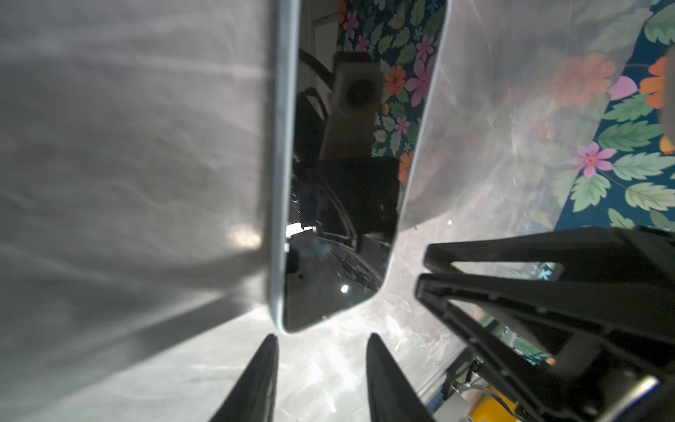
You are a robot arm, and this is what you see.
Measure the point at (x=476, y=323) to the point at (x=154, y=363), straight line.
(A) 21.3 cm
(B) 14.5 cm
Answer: (B) 14.5 cm
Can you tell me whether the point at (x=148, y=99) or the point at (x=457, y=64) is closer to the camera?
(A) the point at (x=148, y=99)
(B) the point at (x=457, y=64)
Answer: (A) the point at (x=148, y=99)
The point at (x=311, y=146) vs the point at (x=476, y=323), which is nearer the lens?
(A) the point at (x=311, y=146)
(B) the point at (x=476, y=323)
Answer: (A) the point at (x=311, y=146)
